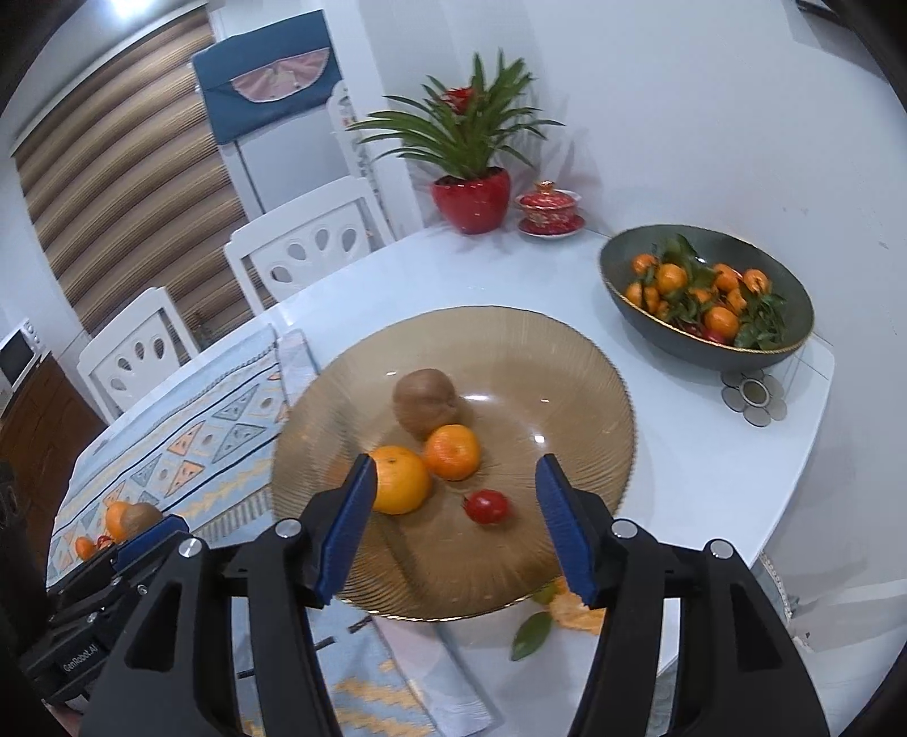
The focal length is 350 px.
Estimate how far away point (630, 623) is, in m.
0.045
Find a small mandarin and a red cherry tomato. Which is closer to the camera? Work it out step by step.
Small mandarin: at (452, 452), depth ≈ 26.5 cm
Red cherry tomato: at (486, 506), depth ≈ 23.1 cm
Comparison: 23.1 < 26.5
Closer to the camera: red cherry tomato
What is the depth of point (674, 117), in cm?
30.1
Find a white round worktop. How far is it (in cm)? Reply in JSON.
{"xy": [709, 454], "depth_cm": 23.5}
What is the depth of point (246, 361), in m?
0.487
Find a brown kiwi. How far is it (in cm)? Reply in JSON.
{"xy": [424, 401], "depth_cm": 29.1}
